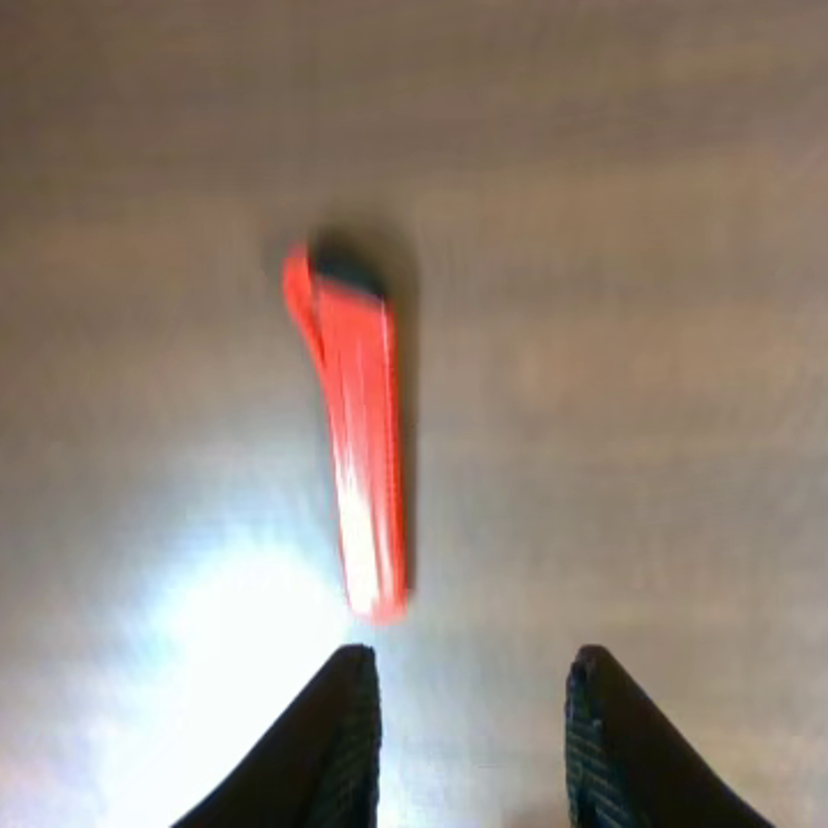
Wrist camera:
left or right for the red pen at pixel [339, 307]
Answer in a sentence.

To line up with the red pen at pixel [339, 307], the gripper must shift left.

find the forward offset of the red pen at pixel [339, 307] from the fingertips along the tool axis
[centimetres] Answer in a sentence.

The approach depth from the fingertips to the red pen at pixel [339, 307] is about 16.9 centimetres.

